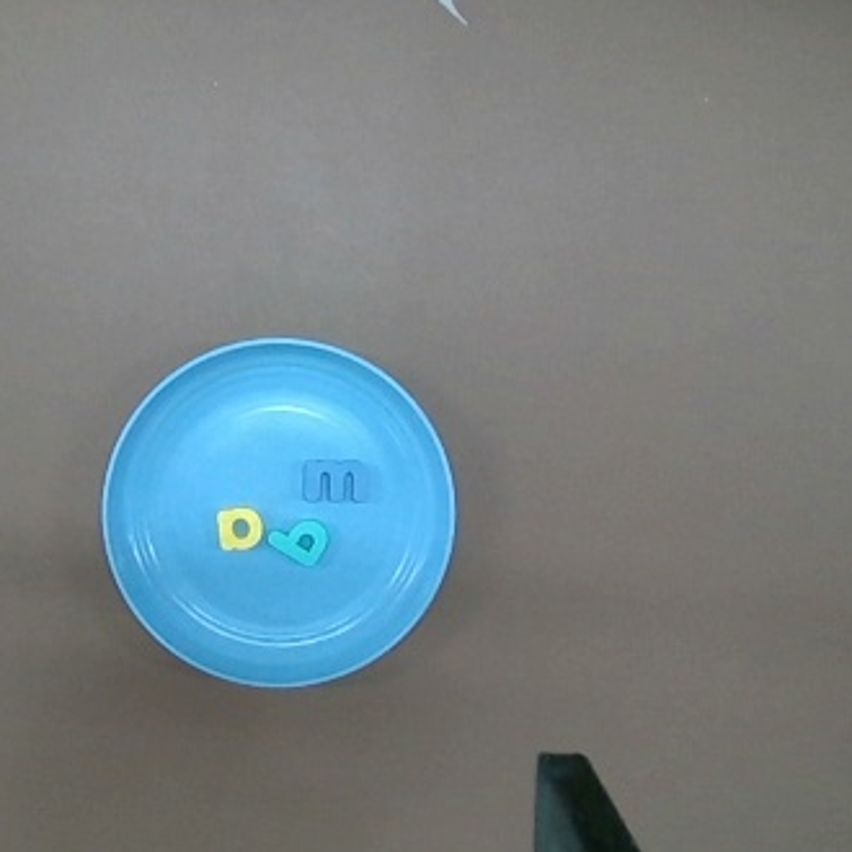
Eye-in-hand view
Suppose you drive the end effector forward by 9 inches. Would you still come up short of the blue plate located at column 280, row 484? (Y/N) Y
